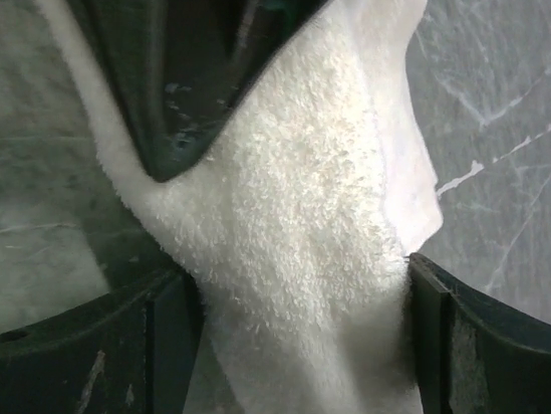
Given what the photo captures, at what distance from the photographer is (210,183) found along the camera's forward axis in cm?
11.9

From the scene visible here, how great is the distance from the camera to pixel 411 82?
0.25 metres

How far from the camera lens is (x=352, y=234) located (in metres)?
0.12

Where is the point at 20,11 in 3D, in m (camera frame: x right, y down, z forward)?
(-0.067, -0.052, 0.123)

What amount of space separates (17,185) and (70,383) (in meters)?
0.07

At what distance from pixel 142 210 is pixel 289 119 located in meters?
0.05

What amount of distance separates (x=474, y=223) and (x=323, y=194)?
0.743 feet

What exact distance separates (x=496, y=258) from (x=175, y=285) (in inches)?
11.50

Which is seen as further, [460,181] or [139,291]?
[460,181]

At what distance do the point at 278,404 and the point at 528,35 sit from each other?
1.358ft

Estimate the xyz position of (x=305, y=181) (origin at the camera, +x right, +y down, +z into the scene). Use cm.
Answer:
(0.9, -0.7, 12.1)

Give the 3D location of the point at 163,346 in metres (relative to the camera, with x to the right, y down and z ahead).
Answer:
(-0.028, 0.035, 0.113)

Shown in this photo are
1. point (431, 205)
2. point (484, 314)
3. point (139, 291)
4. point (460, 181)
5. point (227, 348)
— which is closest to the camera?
point (484, 314)

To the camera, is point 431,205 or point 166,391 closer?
point 166,391

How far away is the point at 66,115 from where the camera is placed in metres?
0.13

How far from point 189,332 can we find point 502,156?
0.31m

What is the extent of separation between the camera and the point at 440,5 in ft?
0.90

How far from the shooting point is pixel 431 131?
0.869ft

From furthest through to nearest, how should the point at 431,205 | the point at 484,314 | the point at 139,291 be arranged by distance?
the point at 431,205 > the point at 139,291 > the point at 484,314

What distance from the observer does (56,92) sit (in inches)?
5.05

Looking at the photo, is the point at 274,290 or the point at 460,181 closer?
the point at 274,290

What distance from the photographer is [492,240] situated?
1.066ft

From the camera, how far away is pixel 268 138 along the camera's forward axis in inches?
4.67
